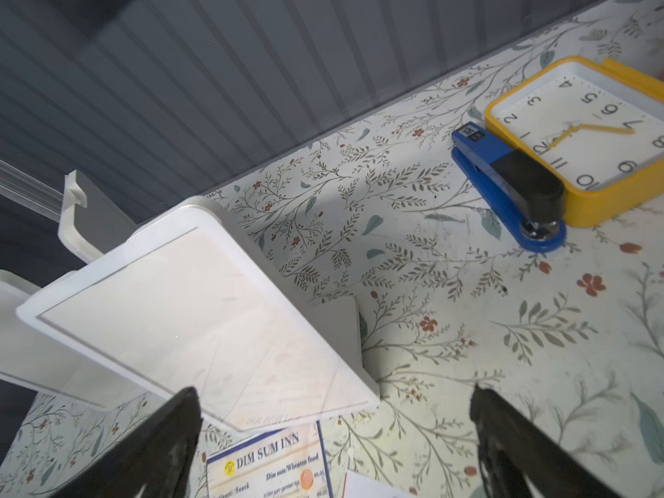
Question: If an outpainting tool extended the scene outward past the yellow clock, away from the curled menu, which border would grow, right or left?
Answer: right

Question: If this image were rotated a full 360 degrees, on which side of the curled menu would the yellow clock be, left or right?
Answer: right

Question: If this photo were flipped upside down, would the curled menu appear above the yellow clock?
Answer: yes

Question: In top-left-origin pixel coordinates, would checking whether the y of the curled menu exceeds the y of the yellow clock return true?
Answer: yes

